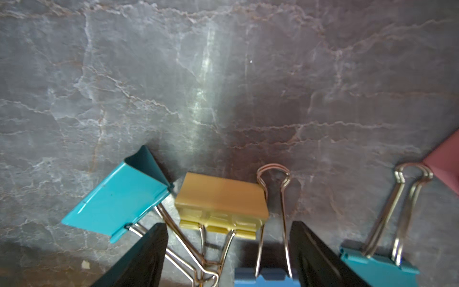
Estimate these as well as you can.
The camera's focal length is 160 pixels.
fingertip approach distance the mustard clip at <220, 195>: 1.0 cm.
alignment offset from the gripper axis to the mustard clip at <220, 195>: Left by 0.4 cm and up by 1.8 cm.
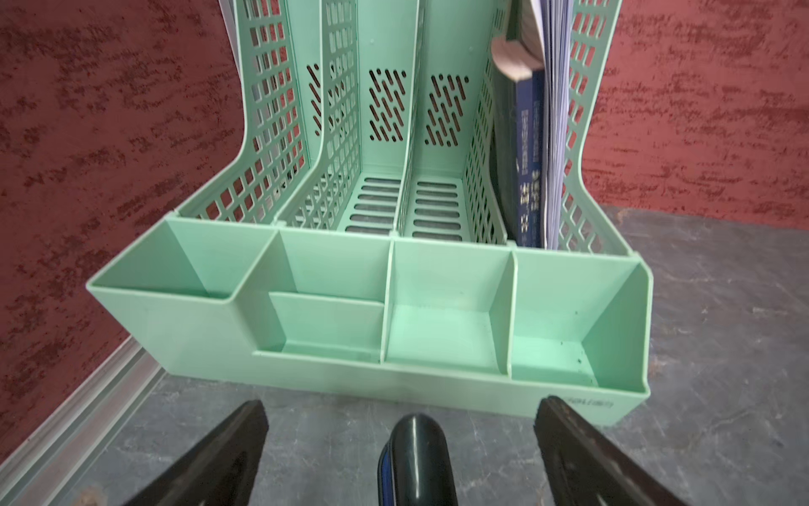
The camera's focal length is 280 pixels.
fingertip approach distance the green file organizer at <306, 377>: 7.3 cm.
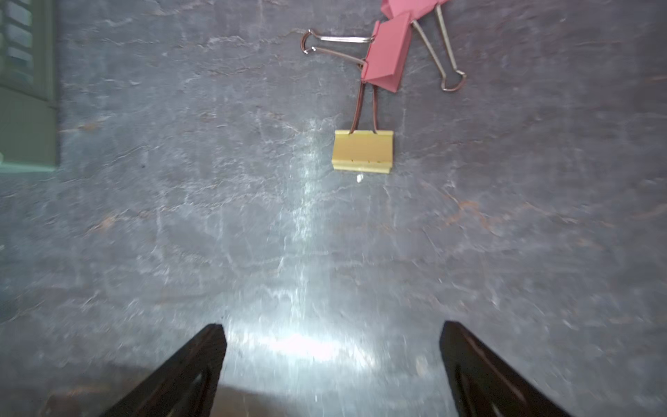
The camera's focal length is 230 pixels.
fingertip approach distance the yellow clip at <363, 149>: 13.4 cm.
